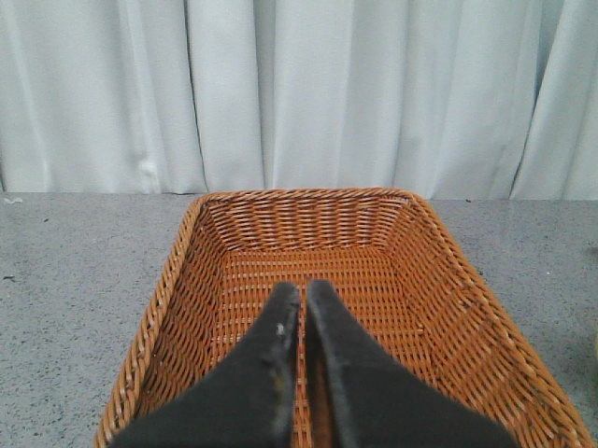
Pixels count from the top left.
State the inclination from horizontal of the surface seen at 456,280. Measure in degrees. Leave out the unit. 66
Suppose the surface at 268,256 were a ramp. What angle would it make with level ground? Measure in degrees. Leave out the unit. 2
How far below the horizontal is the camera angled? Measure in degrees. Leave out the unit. 28
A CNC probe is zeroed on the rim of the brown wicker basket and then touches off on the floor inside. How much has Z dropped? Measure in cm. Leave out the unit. 5
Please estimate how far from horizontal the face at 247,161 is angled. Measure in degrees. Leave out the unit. 82
